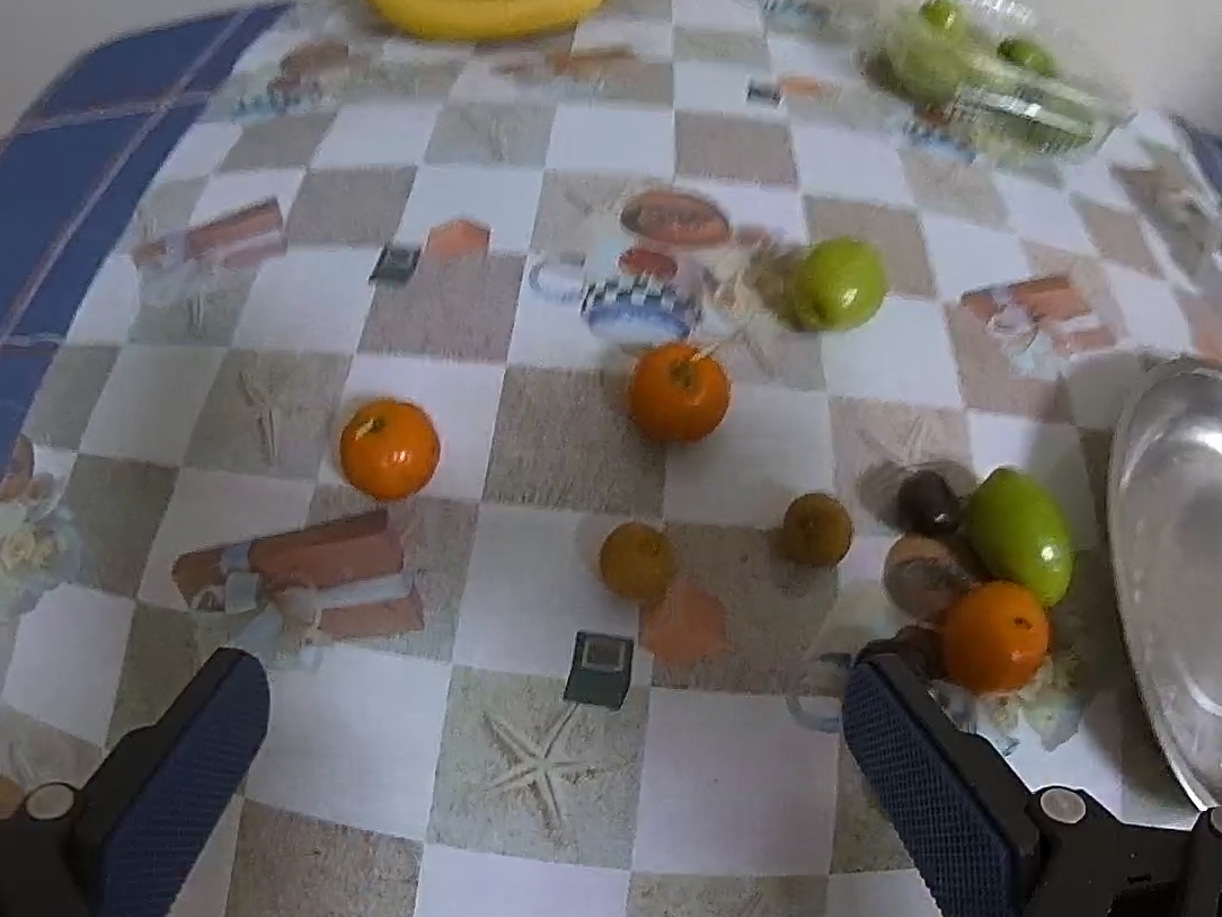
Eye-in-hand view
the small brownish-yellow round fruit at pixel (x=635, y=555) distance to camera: 0.220 meters
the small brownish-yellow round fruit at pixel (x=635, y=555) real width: 0.025 meters
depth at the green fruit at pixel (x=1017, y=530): 0.208 meters
